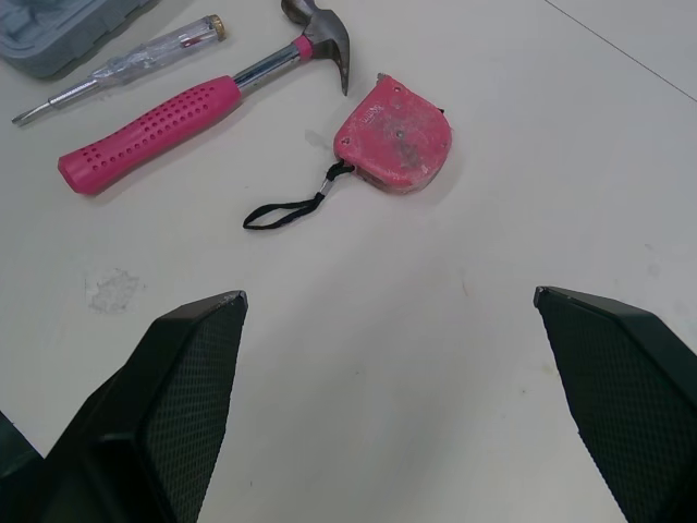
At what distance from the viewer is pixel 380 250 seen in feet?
0.775

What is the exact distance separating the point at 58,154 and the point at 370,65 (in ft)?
0.640

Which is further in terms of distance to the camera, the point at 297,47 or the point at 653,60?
the point at 653,60

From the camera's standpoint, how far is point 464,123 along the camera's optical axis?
26.6 centimetres

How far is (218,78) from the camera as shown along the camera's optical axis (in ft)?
0.806

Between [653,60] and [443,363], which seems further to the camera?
[653,60]

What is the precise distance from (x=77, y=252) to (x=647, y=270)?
317 mm

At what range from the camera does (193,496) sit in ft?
0.228

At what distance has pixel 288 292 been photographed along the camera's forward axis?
0.738 feet

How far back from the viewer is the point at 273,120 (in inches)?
10.13

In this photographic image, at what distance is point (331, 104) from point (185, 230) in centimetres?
11.7

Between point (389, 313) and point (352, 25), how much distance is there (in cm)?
19.6

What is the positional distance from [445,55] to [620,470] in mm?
273

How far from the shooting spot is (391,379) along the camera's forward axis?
0.702 ft

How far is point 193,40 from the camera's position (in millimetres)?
264

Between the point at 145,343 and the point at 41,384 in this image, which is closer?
the point at 145,343

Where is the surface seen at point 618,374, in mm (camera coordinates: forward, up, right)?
(72, -19, 46)

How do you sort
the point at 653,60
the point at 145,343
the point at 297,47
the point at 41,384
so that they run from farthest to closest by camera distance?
1. the point at 653,60
2. the point at 297,47
3. the point at 41,384
4. the point at 145,343

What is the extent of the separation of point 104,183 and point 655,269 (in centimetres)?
31.4

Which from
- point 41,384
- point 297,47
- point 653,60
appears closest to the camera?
point 41,384

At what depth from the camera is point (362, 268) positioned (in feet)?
0.761

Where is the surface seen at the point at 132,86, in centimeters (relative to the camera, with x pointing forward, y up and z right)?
(25.8, 10.8, -13.4)

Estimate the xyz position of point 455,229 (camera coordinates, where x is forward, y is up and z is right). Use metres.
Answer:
(0.243, 0.019, 0.060)
